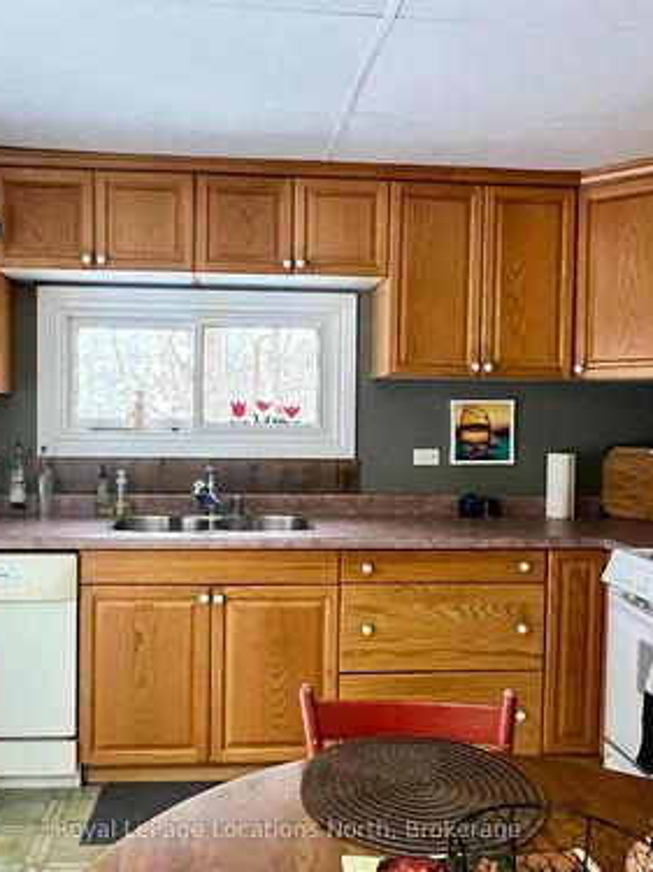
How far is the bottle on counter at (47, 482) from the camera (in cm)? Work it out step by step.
Edge pixels: (45, 446), (45, 517)
Actual size ≈ 30.1 cm
Apparent size = 517 - 446 = 71 px
Focal length ≈ 730 px
Depth = focal length * actual size / apparent size = 730 * 30.1 / 71 = 309.5 cm
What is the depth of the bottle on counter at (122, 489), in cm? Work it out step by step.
Edge pixels: (122, 468), (122, 516)
Actual size ≈ 20.7 cm
Apparent size = 516 - 468 = 48 px
Depth = focal length * actual size / apparent size = 730 * 20.7 / 48 = 314.8 cm
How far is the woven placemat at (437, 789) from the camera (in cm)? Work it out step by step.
Edge pixels: (299, 795), (541, 795)
Actual size ≈ 37.1 cm
Apparent size = 541 - 299 = 242 px
Depth = focal length * actual size / apparent size = 730 * 37.1 / 242 = 111.9 cm
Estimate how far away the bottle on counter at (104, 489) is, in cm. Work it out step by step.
Edge pixels: (100, 466), (105, 514)
Actual size ≈ 20.4 cm
Apparent size = sqrt((105 - 100)^2 + (514 - 466)^2) = 48 px
Depth = focal length * actual size / apparent size = 730 * 20.4 / 48 = 310.2 cm
